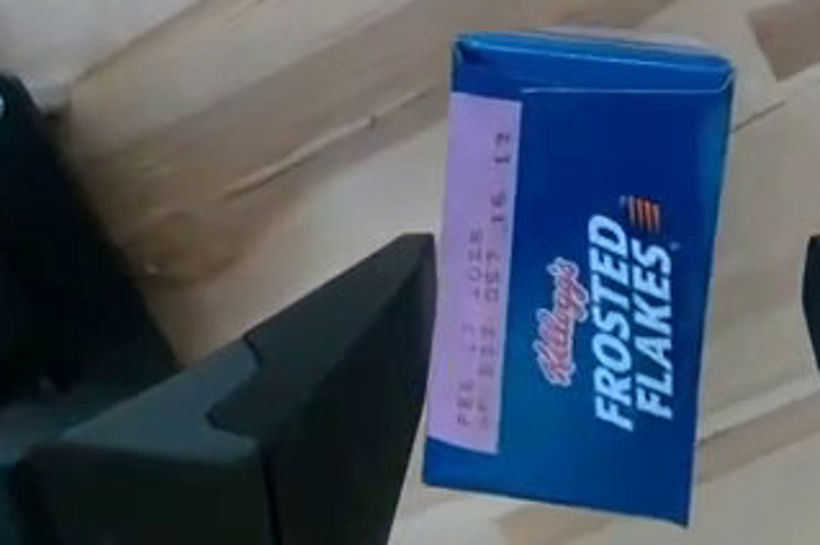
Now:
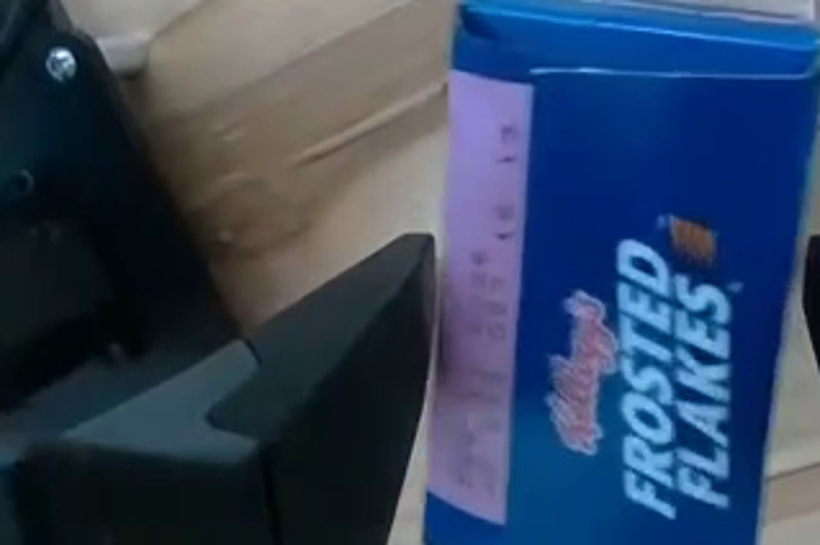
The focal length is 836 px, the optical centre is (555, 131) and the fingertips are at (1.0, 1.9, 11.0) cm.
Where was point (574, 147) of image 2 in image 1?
[554, 147]
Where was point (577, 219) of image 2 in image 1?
[557, 202]
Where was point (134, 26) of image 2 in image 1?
[56, 69]
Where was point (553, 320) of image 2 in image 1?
[539, 281]
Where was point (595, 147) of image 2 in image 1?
[570, 147]
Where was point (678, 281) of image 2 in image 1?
[633, 244]
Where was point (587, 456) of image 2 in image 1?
[563, 387]
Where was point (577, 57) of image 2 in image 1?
[555, 80]
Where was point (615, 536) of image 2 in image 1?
[586, 450]
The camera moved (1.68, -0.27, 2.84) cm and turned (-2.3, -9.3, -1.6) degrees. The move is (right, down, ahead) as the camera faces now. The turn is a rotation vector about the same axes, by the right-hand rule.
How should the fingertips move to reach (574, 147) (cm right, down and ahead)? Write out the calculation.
Match in image 1: (554, 147)
Lens distortion: small
Corrected for the turn = (554, 147) rotated by (2.3, 9.3, 1.6) degrees = (691, 115)
Disparity in x = 691 - 574 = 117 px
Pixels from centre = 691 - 555 = 136 px
Depth = (focal length · move right - pixels from centre · move ahead) / disparity = (836 · 1.68 - 136 · 2.84) / 117 = (1404.48 - 386.24) / 117 = 1018.24 / 117 = 8.7 cm
Right of the camera = (x - centre x) · depth / focal length = (574 - 555) · 8.7 / 836 = 0.2 cm
Down from the camera = (y - centre y) · depth / focal length = (147 - 131) · 8.7 / 836 = 0.2 cm
From the fingertips = (right, down, depth) - fingertips = (0.2, 0.2, 8.7) - (1.0, 1.9, 11.0) = (-0.8, -1.7, -2.3) cm
Between the fingers? no
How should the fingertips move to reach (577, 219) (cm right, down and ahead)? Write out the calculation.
Match in image 1: (557, 202)
Lens distortion: small
Corrected for the turn = (557, 202) rotated by (2.3, 9.3, 1.6) degrees = (692, 171)
Disparity in x = 692 - 577 = 115 px
Pixels from centre = 692 - 555 = 137 px
Depth = (focal length · move right - pixels from centre · move ahead) / disparity = (836 · 1.68 - 137 · 2.84) / 115 = (1404.48 - 389.08) / 115 = 1015.4 / 115 = 8.8 cm
Right of the camera = (x - centre x) · depth / focal length = (577 - 555) · 8.8 / 836 = 0.2 cm
Down from the camera = (y - centre y) · depth / focal length = (219 - 131) · 8.8 / 836 = 0.9 cm
From the fingertips = (right, down, depth) - fingertips = (0.2, 0.9, 8.8) - (1.0, 1.9, 11.0) = (-0.8, -1.0, -2.2) cm
Between the fingers? maybe
